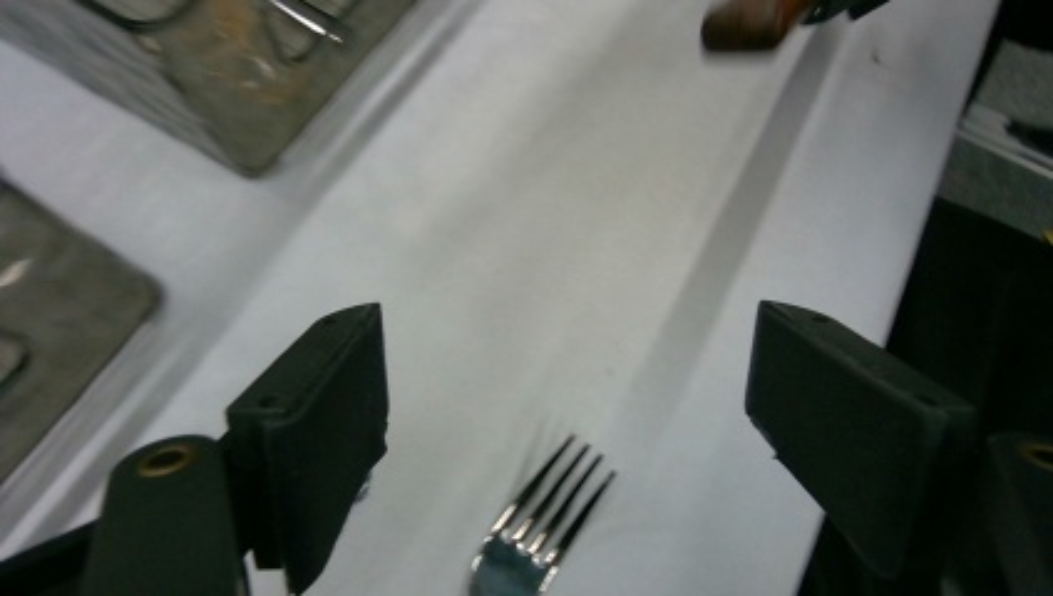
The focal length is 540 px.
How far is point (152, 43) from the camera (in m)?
0.147
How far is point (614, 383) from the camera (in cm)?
19.7
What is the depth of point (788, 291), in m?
0.215
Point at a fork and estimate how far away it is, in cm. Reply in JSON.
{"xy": [517, 562], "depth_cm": 17.5}
